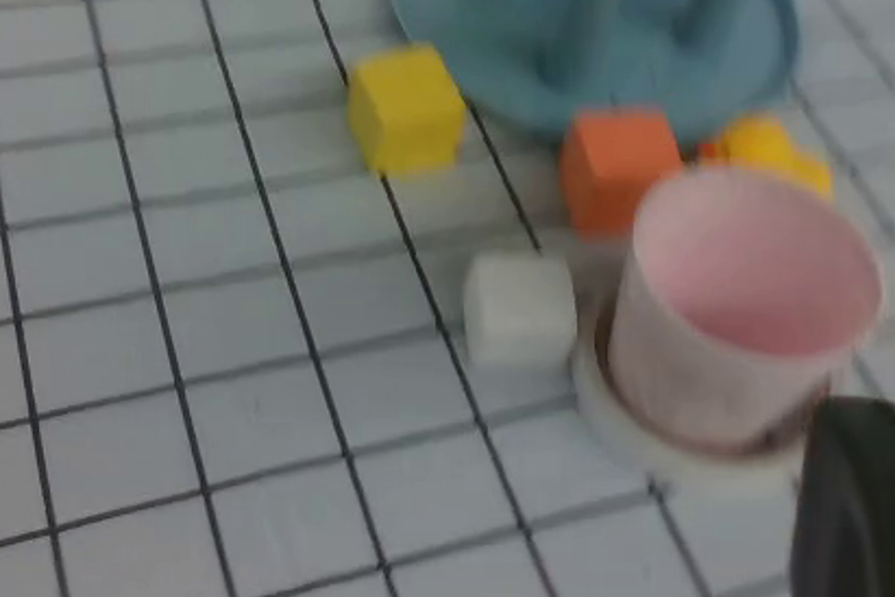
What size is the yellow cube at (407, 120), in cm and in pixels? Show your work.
Real size ≈ 4.8 cm
Endpoints: (390, 50), (420, 170)
Apparent size = sqrt((420 - 390)^2 + (170 - 50)^2) = 124 px
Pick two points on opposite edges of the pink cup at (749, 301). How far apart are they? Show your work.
Real size ≈ 9.2 cm
Endpoints: (717, 450), (776, 177)
Apparent size = sqrt((776 - 717)^2 + (450 - 177)^2) = 279 px
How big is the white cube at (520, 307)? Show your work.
Real size ≈ 4.0 cm
Endpoints: (520, 253), (520, 369)
Apparent size = 369 - 253 = 116 px
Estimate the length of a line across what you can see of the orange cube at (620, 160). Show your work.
Real size ≈ 4.6 cm
Endpoints: (620, 112), (620, 232)
Apparent size = 232 - 112 = 120 px
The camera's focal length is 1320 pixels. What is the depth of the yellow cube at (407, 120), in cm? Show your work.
Distance = focal length * real size / apparent size = 1320 * 4.8 / 124 = 51.1 cm
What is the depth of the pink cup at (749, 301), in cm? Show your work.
Distance = focal length * real size / apparent size = 1320 * 9.2 / 279 = 43.5 cm
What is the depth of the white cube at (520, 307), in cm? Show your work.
Distance = focal length * real size / apparent size = 1320 * 4.0 / 116 = 45.5 cm
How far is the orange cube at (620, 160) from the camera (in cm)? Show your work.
Distance = focal length * real size / apparent size = 1320 * 4.6 / 120 = 50.6 cm
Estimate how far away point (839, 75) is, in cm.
59.7
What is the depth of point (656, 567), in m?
0.425
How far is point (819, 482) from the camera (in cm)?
11.2
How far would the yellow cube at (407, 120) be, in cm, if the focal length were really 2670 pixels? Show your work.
Distance = focal length * real size / apparent size = 2670 * 4.8 / 124 = 103.4 cm
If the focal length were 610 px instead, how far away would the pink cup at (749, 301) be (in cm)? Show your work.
Distance = focal length * real size / apparent size = 610 * 9.2 / 279 = 20.1 cm
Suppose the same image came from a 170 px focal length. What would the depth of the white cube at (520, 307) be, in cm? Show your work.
Distance = focal length * real size / apparent size = 170 * 4.0 / 116 = 5.9 cm
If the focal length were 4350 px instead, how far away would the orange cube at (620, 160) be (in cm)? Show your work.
Distance = focal length * real size / apparent size = 4350 * 4.6 / 120 = 166.8 cm
